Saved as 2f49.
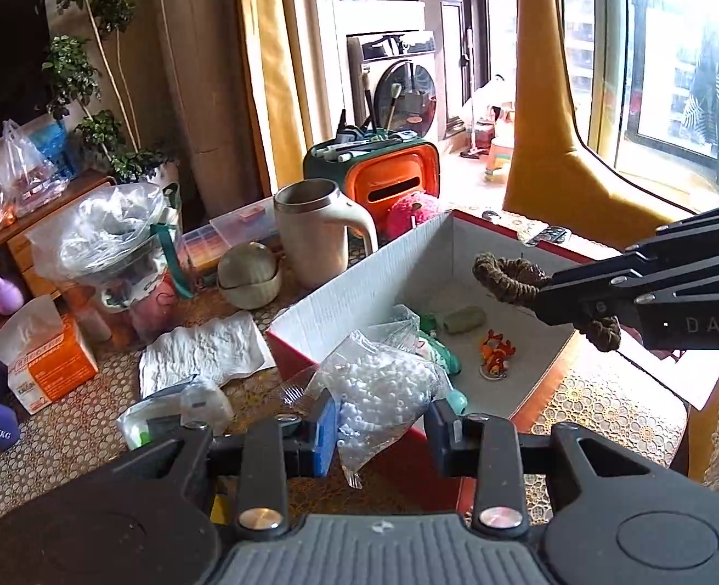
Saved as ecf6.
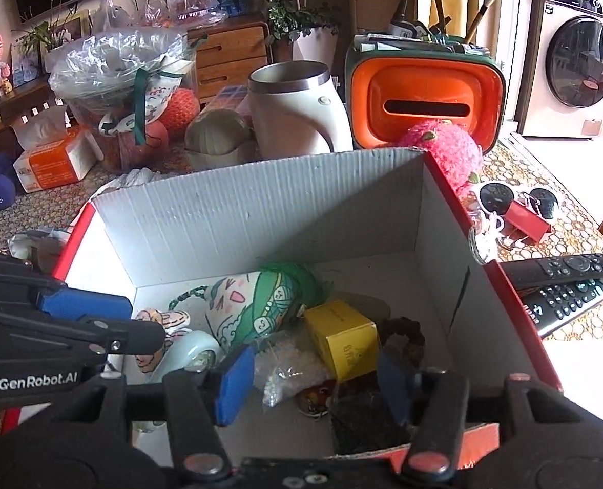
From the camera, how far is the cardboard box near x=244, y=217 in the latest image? I'd say 30.8cm.
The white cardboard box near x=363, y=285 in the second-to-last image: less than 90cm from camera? Yes
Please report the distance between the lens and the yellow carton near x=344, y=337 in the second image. The depth is 21.1cm.
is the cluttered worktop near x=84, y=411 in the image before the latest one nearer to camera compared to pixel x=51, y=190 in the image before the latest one Yes
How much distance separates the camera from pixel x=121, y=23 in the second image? Approximately 134.9cm.
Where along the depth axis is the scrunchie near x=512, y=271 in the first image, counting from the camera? Approximately 20.4cm.
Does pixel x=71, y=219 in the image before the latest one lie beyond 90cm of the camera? No
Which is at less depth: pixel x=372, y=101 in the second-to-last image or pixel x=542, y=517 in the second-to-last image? It looks like pixel x=542, y=517 in the second-to-last image is nearer.
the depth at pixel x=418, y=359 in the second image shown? About 25.5cm.
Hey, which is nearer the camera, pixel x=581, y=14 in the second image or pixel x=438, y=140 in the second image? Pixel x=438, y=140 in the second image, it seems.
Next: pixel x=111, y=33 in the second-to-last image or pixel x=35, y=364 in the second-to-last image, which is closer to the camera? The nearer one is pixel x=35, y=364 in the second-to-last image.
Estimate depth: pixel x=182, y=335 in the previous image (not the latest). I'd say 51.1cm.
